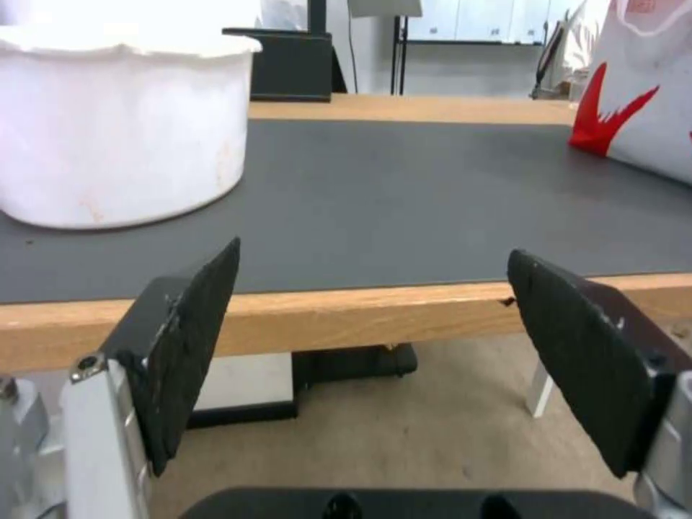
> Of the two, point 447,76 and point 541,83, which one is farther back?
point 447,76
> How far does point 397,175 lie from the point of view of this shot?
14.9 in
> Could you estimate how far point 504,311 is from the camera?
9.2 in
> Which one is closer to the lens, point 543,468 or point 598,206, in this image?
point 598,206
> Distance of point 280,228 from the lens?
10.9 in
